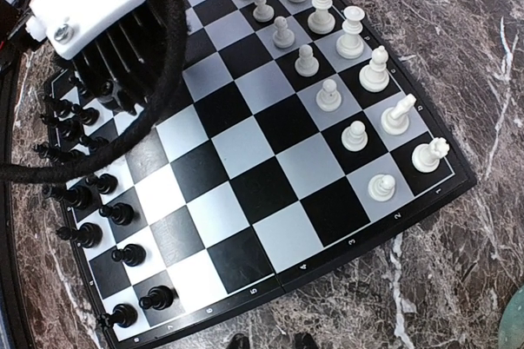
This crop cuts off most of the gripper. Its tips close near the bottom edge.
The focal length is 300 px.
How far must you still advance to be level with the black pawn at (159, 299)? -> 6.5cm.
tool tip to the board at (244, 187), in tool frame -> Left 1.6cm, up 1.3cm, forward 10.5cm.
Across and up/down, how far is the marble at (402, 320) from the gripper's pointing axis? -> Right 8.6cm, down 6.0cm.
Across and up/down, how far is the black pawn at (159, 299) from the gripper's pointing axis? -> Left 7.1cm, down 4.6cm.
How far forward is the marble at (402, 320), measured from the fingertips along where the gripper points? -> 5.6cm.
